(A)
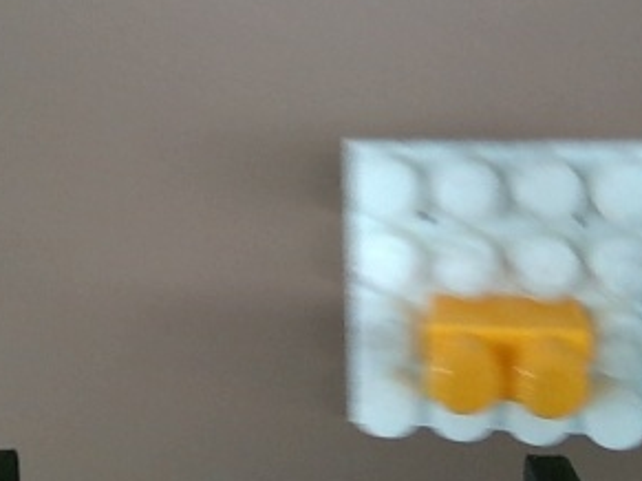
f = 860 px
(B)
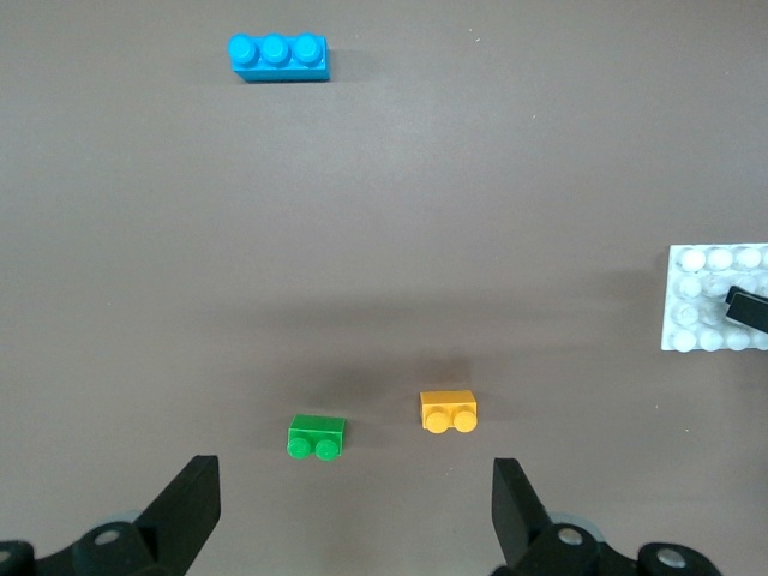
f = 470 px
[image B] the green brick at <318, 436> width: 6.3 centimeters
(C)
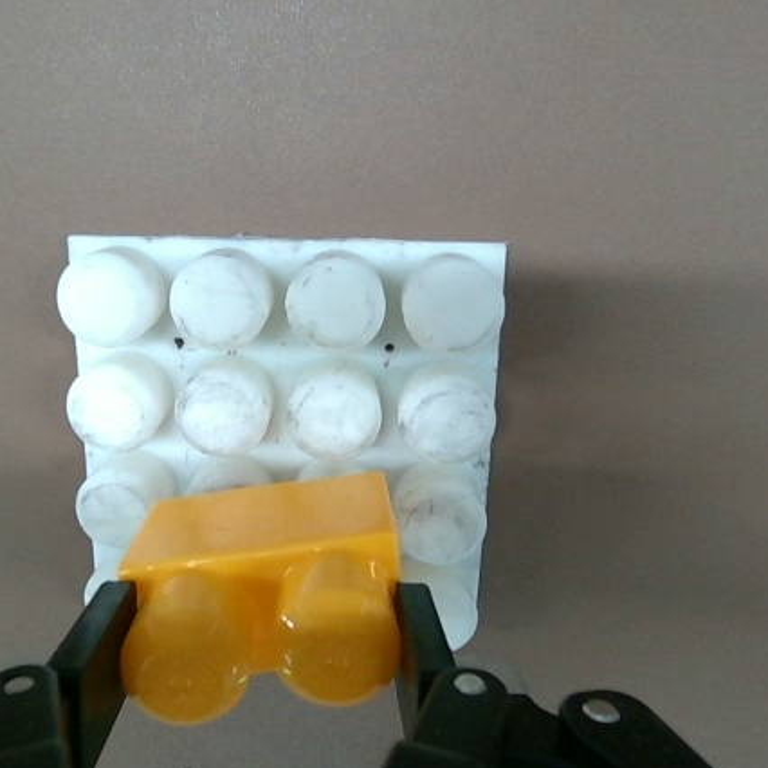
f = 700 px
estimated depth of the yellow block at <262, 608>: 15.5 centimeters
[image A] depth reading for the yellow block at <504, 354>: 32.3 centimeters
